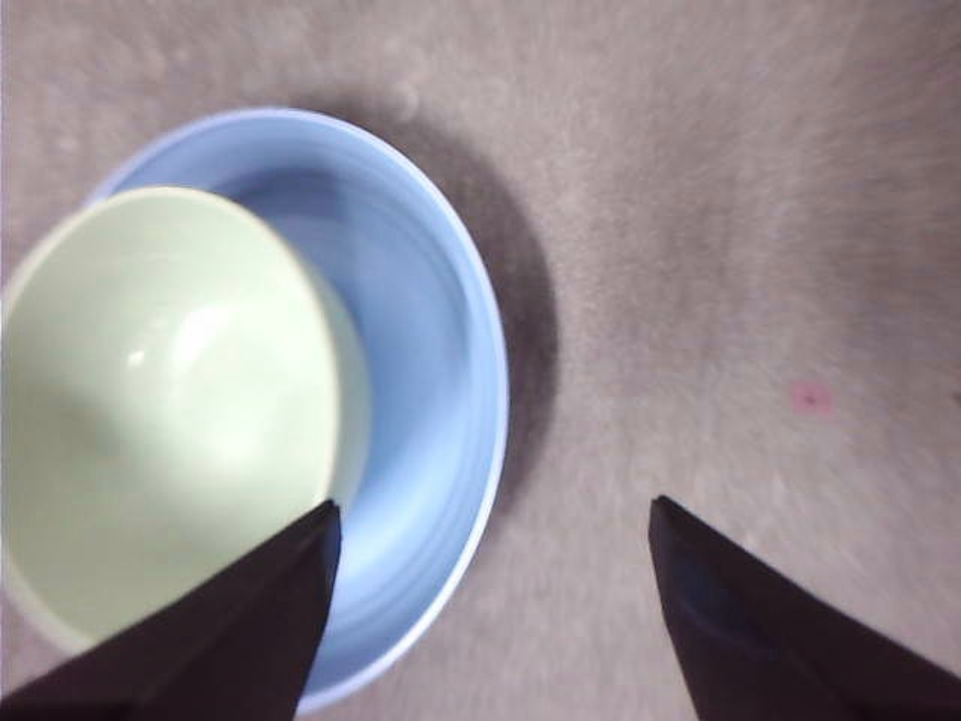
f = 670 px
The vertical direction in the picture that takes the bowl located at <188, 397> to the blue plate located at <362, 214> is up.
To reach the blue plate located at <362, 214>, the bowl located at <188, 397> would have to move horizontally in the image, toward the right.
